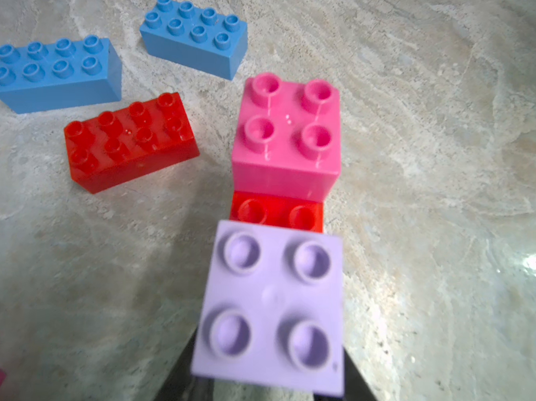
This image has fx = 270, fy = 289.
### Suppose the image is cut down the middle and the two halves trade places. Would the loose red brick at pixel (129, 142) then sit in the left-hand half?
no

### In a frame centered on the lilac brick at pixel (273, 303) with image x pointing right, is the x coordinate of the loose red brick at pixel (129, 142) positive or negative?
negative

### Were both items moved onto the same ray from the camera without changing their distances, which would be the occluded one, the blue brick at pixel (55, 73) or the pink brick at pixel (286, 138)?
the blue brick

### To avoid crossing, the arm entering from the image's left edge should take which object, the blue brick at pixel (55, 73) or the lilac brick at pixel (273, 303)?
the blue brick

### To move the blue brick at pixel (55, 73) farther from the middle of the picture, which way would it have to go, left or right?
left

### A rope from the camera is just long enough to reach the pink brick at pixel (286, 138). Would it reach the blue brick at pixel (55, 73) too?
no

